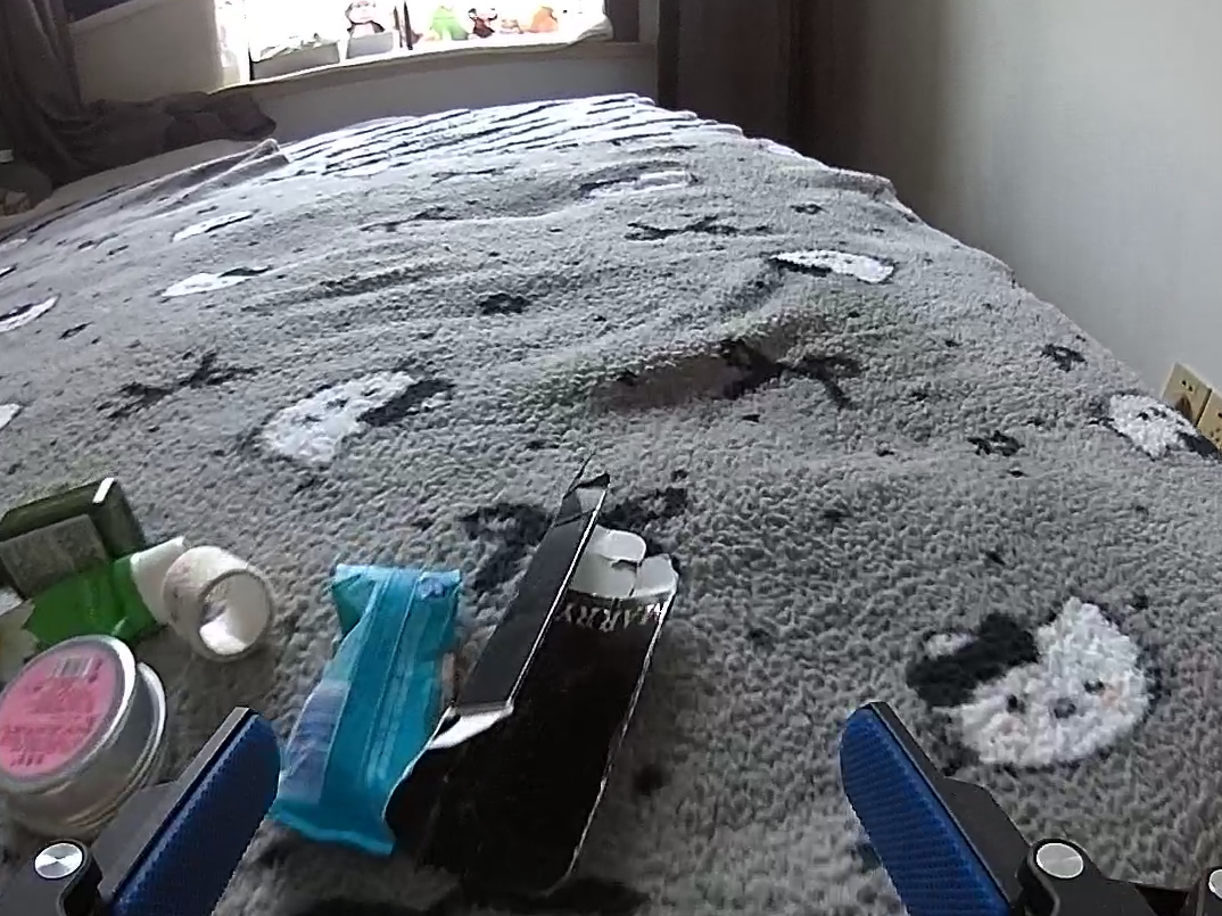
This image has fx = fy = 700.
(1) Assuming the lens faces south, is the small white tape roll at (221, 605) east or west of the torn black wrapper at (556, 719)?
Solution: East
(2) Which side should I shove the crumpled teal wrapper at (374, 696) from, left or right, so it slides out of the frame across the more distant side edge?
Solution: Left
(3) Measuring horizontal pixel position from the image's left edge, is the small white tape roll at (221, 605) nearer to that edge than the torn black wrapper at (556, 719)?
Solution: Yes
